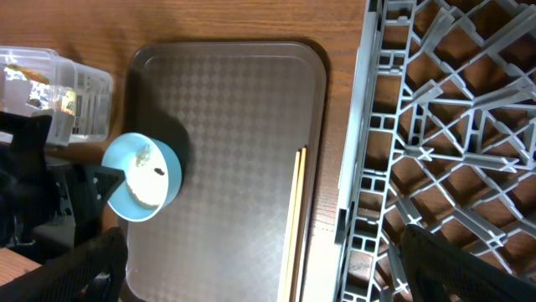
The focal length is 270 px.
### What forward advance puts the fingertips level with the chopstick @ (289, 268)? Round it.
18 cm.

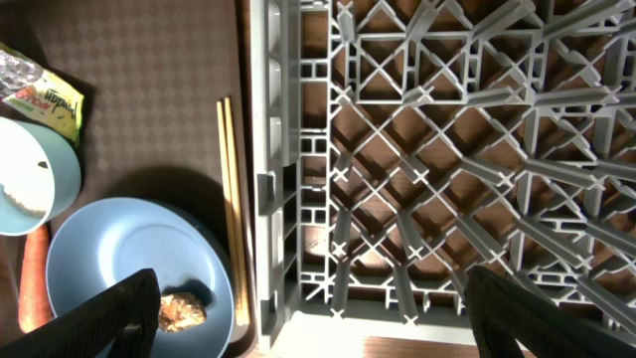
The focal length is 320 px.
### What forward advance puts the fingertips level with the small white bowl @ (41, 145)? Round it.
22 cm.

